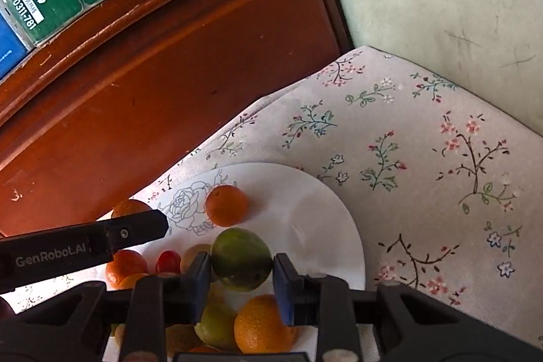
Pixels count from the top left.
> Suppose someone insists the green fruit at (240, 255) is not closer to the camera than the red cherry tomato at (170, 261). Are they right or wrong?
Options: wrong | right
wrong
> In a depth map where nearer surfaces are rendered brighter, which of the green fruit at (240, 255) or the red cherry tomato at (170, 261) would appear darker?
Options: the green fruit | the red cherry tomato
the red cherry tomato
